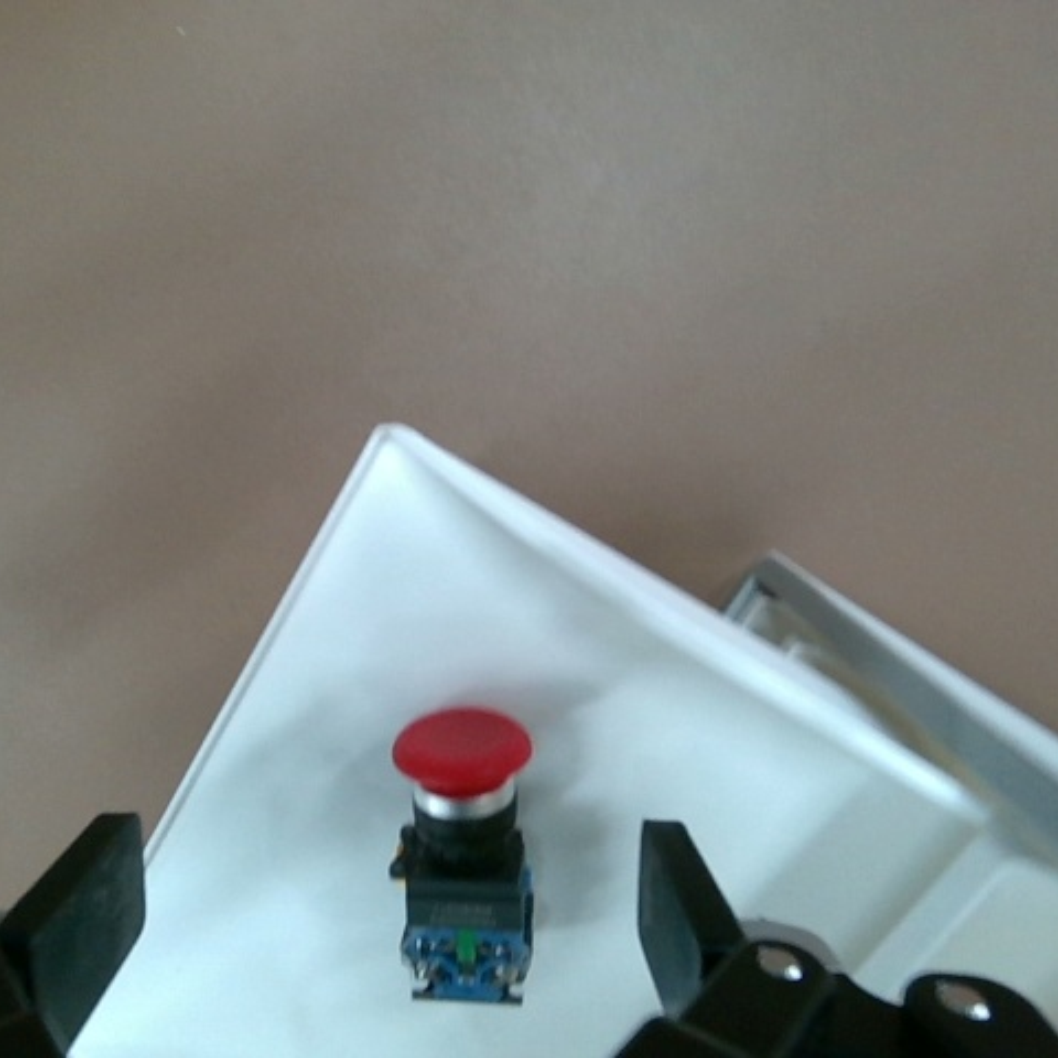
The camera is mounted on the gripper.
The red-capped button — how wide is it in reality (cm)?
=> ~3.9 centimetres
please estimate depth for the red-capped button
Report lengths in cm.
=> ~23.8 centimetres
